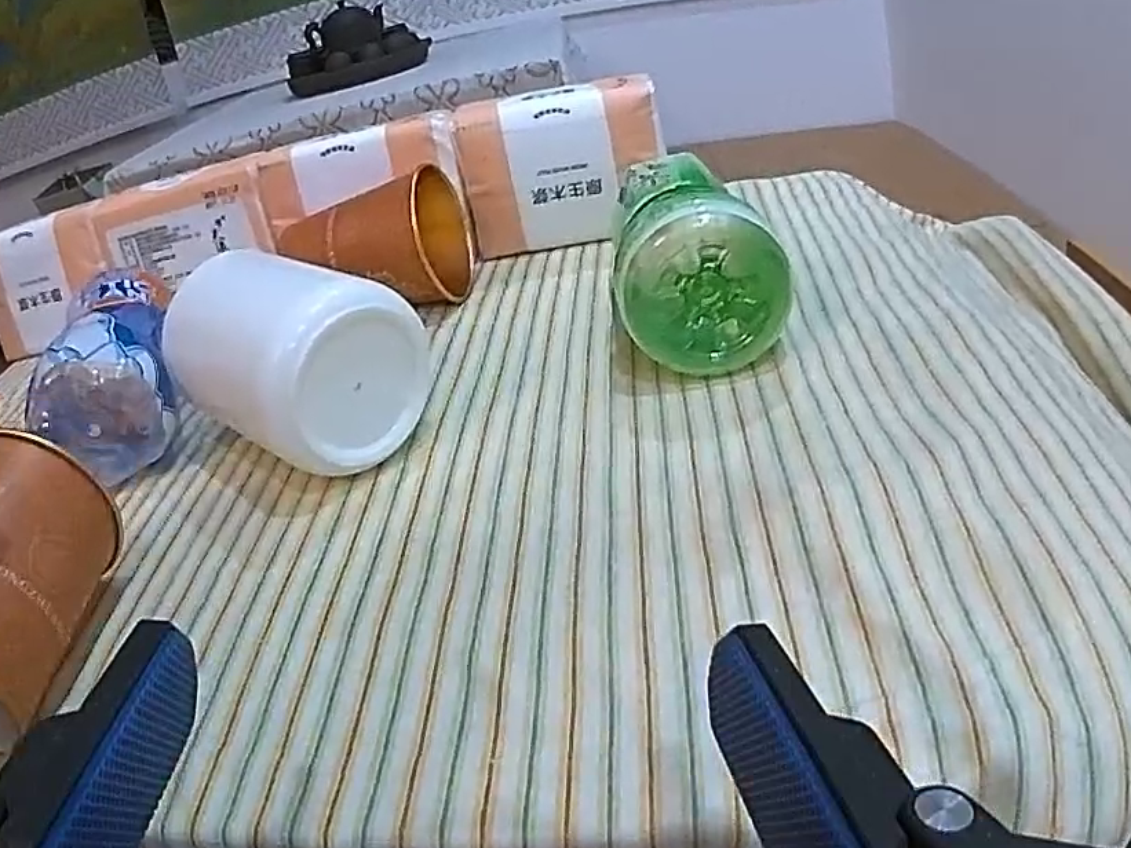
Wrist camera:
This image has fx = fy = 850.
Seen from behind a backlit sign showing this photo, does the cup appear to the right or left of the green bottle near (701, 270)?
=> right
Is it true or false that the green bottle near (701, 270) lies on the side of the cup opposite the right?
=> false
